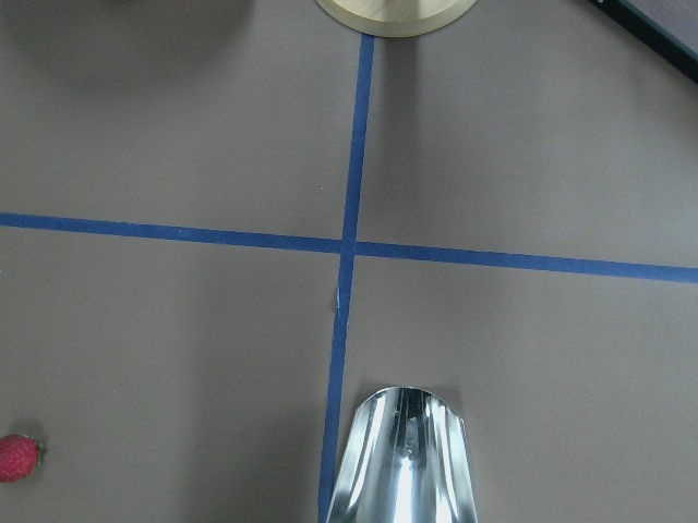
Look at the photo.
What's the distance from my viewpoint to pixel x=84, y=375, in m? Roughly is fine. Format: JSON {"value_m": 0.36}
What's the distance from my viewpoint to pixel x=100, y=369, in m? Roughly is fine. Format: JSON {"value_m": 0.36}
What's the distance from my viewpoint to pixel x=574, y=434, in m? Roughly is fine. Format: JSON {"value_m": 0.34}
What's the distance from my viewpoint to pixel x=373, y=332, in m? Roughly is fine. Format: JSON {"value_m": 0.35}
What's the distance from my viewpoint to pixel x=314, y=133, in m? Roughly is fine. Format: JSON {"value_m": 0.37}
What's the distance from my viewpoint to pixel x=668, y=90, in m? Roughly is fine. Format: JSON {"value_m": 0.35}
